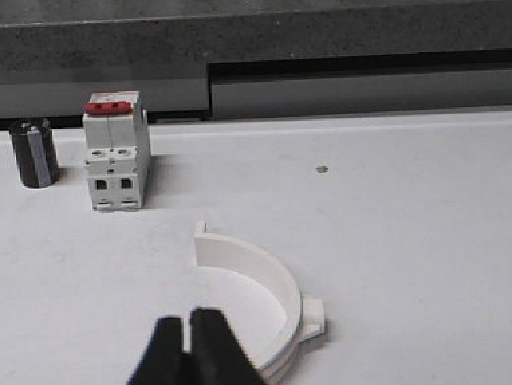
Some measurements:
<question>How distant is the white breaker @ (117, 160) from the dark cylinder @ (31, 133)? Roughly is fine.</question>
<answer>8 cm</answer>
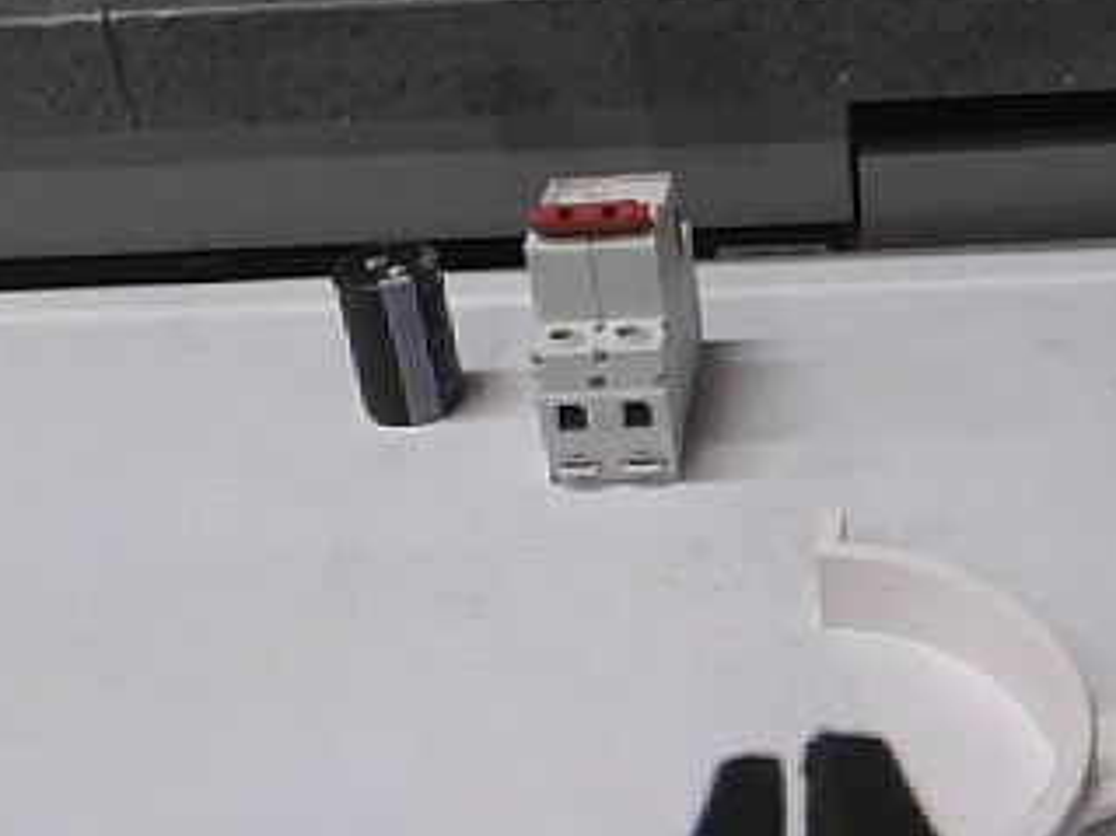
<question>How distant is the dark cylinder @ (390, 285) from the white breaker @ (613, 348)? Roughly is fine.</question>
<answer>8 cm</answer>
